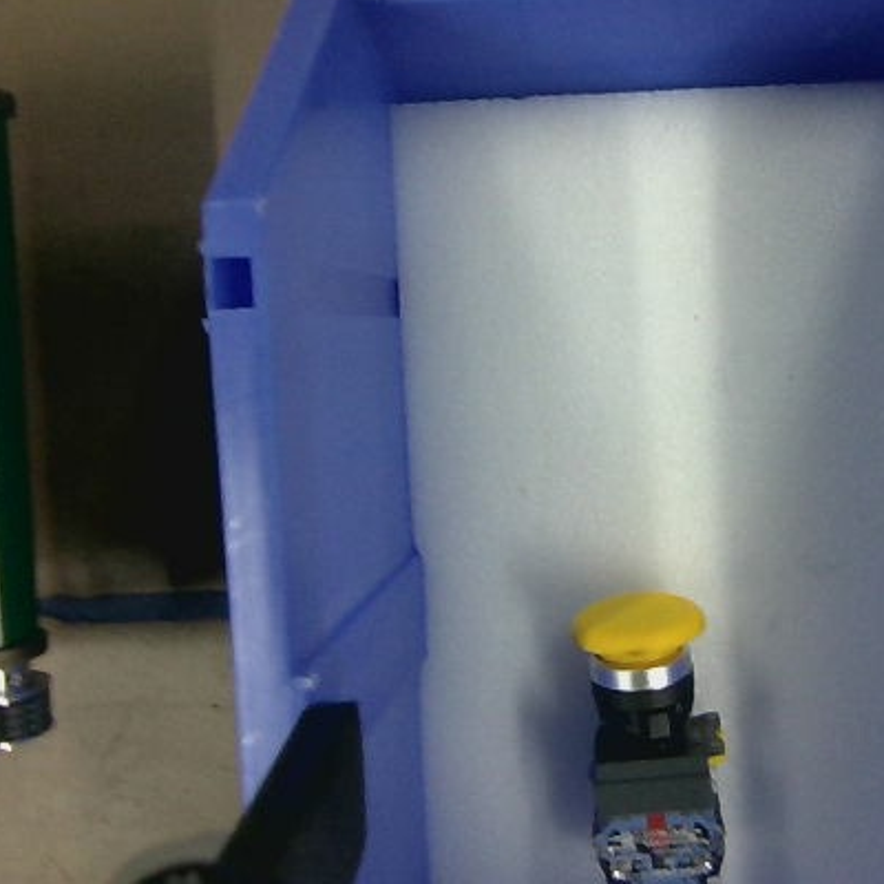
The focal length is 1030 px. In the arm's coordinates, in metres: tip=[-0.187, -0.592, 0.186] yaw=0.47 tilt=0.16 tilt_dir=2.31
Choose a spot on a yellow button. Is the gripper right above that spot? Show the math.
Yellow button: pixel (635, 630)
Where the gripper would land: (656, 566)
Error right in the picture ≈ -0.006 m
Error up in the picture ≈ -0.014 m
Picture right, in the arm's axes = (cos(yaw), sin(yaw)) = (cos(0.47), sin(0.47)) = (0.892, 0.453)
Picture up, in the arm's axes = (-sin(yaw), cos(yaw)) = (-0.453, 0.892)
Move = error right · picture right + error up · picture up = -0.006 · (0.892, 0.453) + (-0.014) · (-0.453, 0.892) = (0.001, -0.015) m
Target = tip + move = (-0.187, -0.592) + (0.001, -0.015) = (-0.186, -0.607) m
Distance to move = √(0.001² + (-0.015)²) = 0.015 m
Lined up (within 0.02 m)? 0.015 < 0.02, so yes
